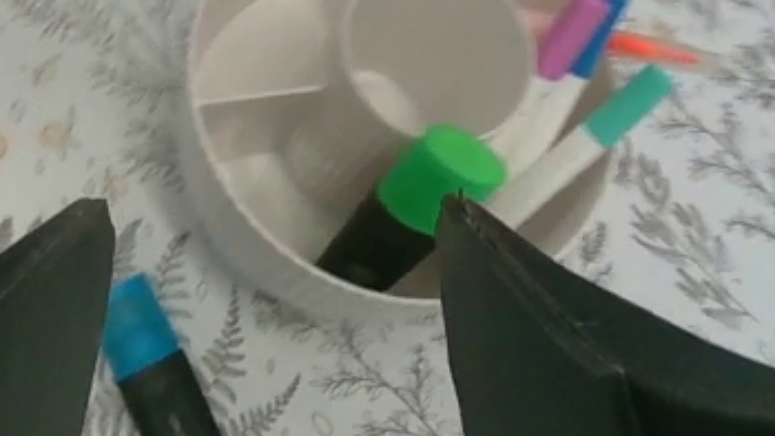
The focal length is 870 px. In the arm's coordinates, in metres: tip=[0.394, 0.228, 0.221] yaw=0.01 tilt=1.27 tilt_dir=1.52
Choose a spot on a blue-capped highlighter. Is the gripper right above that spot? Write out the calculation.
Blue-capped highlighter: pixel (156, 377)
Going straight down, the gripper lands at: (177, 348)
Error right in the picture ≈ -0.007 m
Error up in the picture ≈ -0.011 m
Picture right, in the arm's axes = (cos(yaw), sin(yaw)) = (cos(0.01), sin(0.01)) = (1.000, 0.010)
Picture up, in the arm's axes = (-sin(yaw), cos(yaw)) = (-0.010, 1.000)
Move = error right * picture right + error up * picture up = -0.007 * (1.000, 0.010) + (-0.011) * (-0.010, 1.000) = (-0.007, -0.011) m
New position = tip + move = (0.394, 0.228) + (-0.007, -0.011) = (0.387, 0.217) m
Length of the move = sqrt((-0.007)^2 + (-0.011)^2) = 0.013 m
Lined up (within 0.02 m)? 0.013 < 0.02, so yes
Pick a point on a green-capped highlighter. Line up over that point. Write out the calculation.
Green-capped highlighter: pixel (386, 237)
Going straight down, the gripper lands at: (177, 348)
Error right in the picture ≈ 0.057 m
Error up in the picture ≈ 0.025 m
Picture right, in the arm's axes = (cos(yaw), sin(yaw)) = (cos(0.01), sin(0.01)) = (1.000, 0.010)
Picture up, in the arm's axes = (-sin(yaw), cos(yaw)) = (-0.010, 1.000)
Move = error right * picture right + error up * picture up = 0.057 * (1.000, 0.010) + 0.025 * (-0.010, 1.000) = (0.057, 0.026) m
New position = tip + move = (0.394, 0.228) + (0.057, 0.026) = (0.451, 0.254) m
Length of the move = sqrt(0.057^2 + 0.026^2) = 0.063 m
Lined up to begin with (within 0.02 m)? 0.063 >= 0.02, so no
